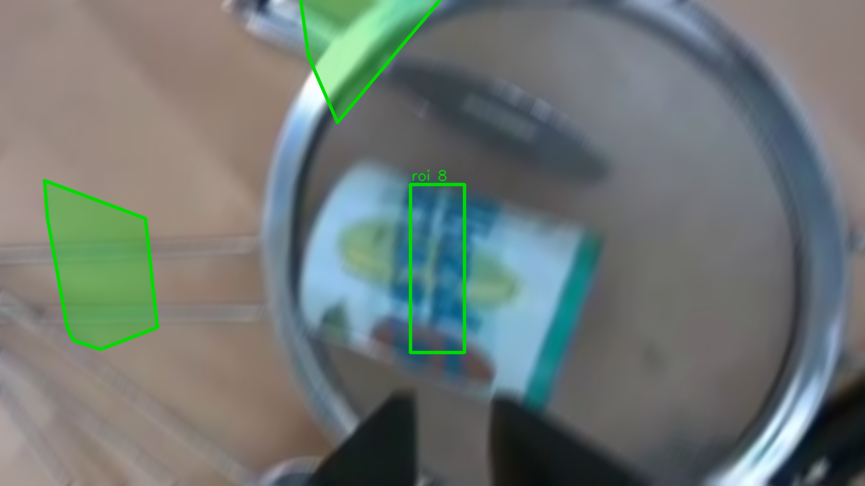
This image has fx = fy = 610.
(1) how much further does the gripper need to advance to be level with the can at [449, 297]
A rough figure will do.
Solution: 6 cm
